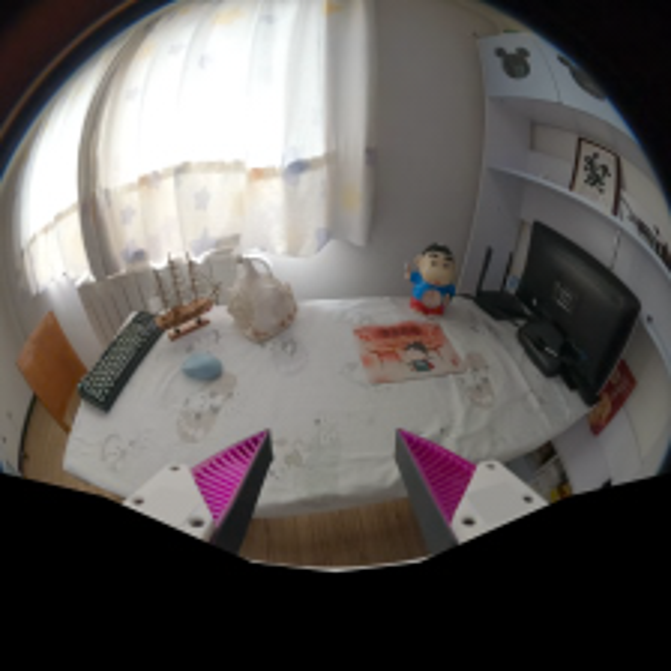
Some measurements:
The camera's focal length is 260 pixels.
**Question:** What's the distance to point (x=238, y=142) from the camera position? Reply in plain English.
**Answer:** From the viewpoint of this photo, point (x=238, y=142) is 0.617 metres away.

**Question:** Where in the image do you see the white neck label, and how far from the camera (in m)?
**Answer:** I'd need a view that shows the white neck label, and this one doesn't.

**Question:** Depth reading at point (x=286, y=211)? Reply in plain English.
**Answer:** From where the picture was taken, point (x=286, y=211) is about 0.740 metres away.

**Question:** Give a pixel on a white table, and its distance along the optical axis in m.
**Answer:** (x=316, y=405), 0.506 metres

